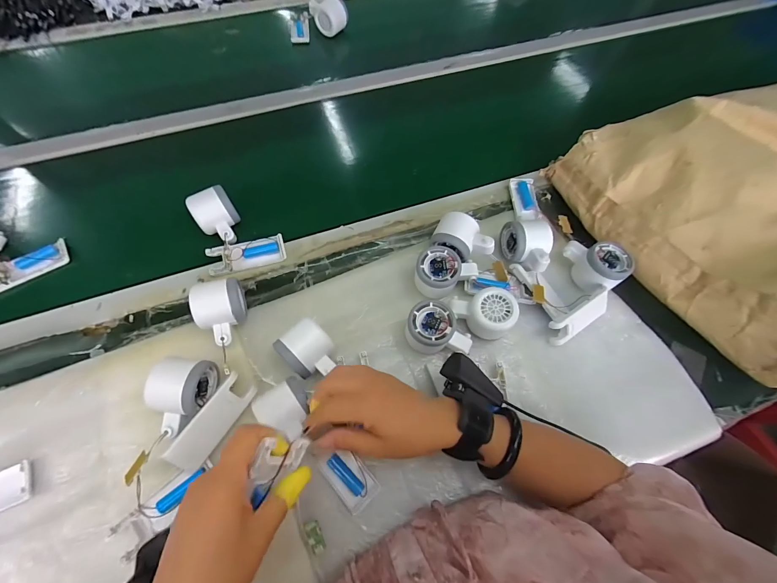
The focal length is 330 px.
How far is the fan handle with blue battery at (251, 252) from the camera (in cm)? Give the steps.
Edges: (209, 270), (286, 254)
Actual size ≈ 11.3 cm
Size in the image = √((286 − 209)² + (270 − 254)²) = 79 px
Distance = focal length × actual size / size in the image = 330 × 11.3 / 79 = 47.2 cm
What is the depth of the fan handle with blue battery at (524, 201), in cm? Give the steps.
Edges: (519, 178), (528, 219)
Actual size ≈ 6.8 cm
Size in the image = √((528 − 519)² + (219 − 178)²) = 42 px
Distance = focal length × actual size / size in the image = 330 × 6.8 / 42 = 53.4 cm
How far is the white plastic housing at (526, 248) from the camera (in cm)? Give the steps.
Edges: (499, 243), (553, 243)
Actual size ≈ 7.7 cm
Size in the image = 553 − 499 = 54 px
Distance = focal length × actual size / size in the image = 330 × 7.7 / 54 = 47.1 cm
